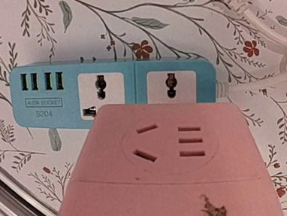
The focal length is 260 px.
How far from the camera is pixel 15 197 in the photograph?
0.823 feet

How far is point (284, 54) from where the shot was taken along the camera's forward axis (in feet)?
0.62

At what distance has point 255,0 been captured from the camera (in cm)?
18.0

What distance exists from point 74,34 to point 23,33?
0.05 m

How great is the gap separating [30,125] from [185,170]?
0.16 metres

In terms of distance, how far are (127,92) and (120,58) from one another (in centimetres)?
3.9

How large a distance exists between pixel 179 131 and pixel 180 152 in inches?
0.46

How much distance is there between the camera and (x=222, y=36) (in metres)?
0.19

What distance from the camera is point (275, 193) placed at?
59 mm

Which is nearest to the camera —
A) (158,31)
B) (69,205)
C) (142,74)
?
(69,205)

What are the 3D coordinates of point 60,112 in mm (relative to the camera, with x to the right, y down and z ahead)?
(-62, 4, 187)

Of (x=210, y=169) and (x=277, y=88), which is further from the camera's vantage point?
(x=277, y=88)

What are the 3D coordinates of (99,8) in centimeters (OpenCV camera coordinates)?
(-3.7, -8.0, 19.5)

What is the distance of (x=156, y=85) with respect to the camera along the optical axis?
17.5cm

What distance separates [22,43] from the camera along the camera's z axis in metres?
0.21

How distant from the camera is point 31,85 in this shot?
7.28 inches

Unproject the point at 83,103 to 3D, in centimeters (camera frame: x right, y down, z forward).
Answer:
(-4.3, -0.3, 18.3)

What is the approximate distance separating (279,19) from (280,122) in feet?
0.29

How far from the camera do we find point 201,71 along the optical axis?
0.17 metres

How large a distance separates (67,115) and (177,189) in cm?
14.0

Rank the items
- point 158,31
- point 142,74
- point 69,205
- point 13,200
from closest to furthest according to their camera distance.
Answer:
point 69,205, point 142,74, point 158,31, point 13,200

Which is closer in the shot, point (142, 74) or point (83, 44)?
point (142, 74)

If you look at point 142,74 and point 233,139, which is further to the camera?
point 142,74
